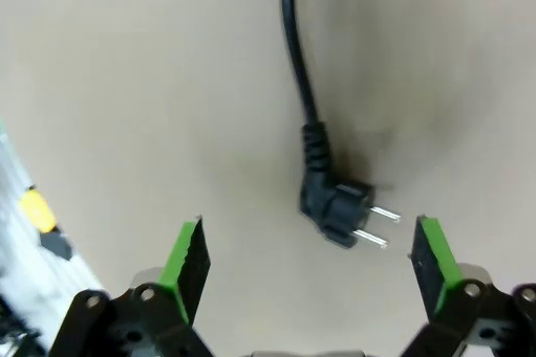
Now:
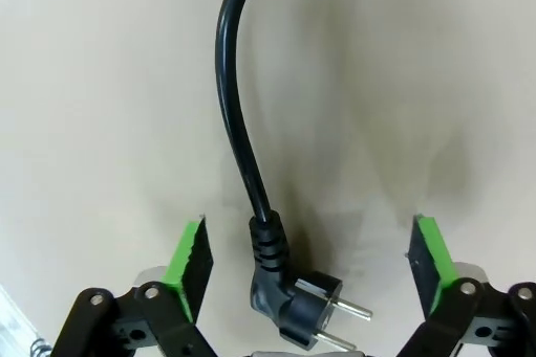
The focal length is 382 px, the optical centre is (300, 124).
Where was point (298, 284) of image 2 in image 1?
[339, 186]
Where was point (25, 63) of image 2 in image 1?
[112, 16]
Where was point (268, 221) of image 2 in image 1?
[315, 126]
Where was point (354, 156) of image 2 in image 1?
[384, 82]
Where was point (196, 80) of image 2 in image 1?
[261, 23]
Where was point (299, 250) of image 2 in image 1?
[341, 162]
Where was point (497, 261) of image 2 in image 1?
[507, 182]
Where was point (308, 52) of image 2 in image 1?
[348, 1]
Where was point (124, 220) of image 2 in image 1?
[193, 146]
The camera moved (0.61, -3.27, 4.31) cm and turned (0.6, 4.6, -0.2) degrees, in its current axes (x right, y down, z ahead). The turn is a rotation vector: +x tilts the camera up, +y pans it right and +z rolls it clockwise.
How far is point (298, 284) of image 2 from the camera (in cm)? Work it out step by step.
Match in image 1: (339, 186)
Lens distortion: too large to triangulate
Estimated depth ≈ 15.1 cm
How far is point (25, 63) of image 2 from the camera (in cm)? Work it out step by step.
Match in image 1: (112, 16)
Lens distortion: too large to triangulate
Estimated depth ≈ 14.9 cm
